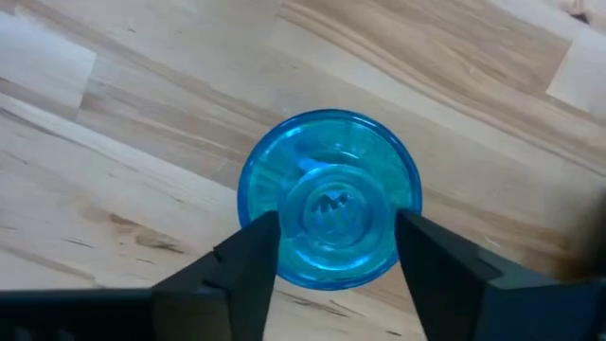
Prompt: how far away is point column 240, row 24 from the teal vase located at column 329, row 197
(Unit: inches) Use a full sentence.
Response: The direct distance between the teal vase located at column 329, row 197 and point column 240, row 24 works out to 4.9 inches.

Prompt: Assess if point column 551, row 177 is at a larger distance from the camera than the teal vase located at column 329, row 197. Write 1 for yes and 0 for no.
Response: 1

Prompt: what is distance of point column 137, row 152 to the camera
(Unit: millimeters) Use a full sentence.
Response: Seen from the camera, point column 137, row 152 lies at a depth of 187 millimeters.

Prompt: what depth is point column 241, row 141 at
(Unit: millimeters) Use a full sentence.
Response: The distance from the camera to point column 241, row 141 is 187 millimeters.

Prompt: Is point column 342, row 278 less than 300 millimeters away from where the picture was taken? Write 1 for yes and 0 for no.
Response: 1

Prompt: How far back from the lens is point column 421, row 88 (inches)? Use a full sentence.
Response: Point column 421, row 88 appears at a camera distance of 7.3 inches.

